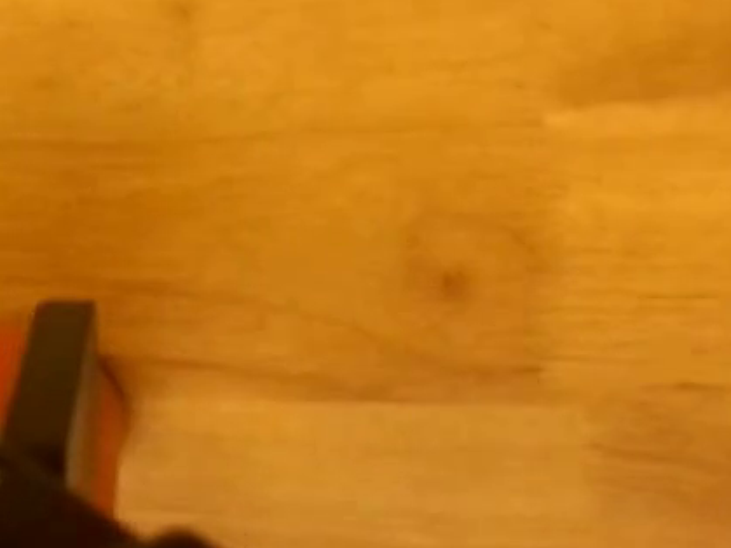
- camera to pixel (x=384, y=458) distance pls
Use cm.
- ~33.2 cm
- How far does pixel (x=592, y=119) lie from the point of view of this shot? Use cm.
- ~30.4 cm
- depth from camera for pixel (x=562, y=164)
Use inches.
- ~12.1 in
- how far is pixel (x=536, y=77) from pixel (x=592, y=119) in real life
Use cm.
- ~1.6 cm
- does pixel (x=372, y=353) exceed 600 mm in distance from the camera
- No
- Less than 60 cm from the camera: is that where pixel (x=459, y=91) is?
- Yes
